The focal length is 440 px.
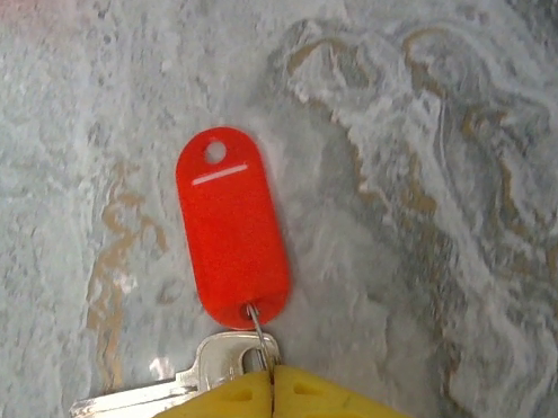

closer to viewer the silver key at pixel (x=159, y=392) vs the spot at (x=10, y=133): the silver key at pixel (x=159, y=392)
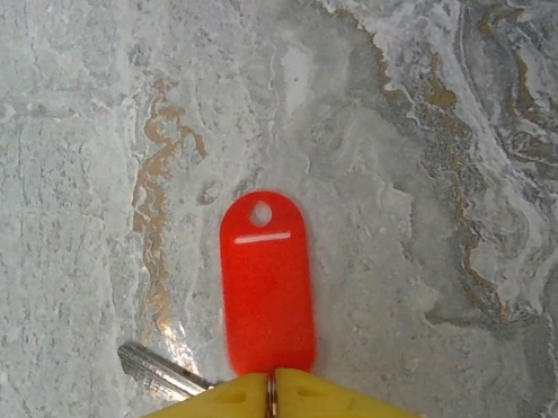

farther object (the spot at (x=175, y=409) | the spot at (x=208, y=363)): the spot at (x=208, y=363)
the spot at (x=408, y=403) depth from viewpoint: 0.099 meters
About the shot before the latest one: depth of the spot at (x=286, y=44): 0.111 meters
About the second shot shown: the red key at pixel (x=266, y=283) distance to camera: 0.107 meters
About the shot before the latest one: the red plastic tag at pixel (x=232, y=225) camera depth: 0.101 meters
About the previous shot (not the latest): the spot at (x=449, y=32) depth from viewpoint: 0.102 meters
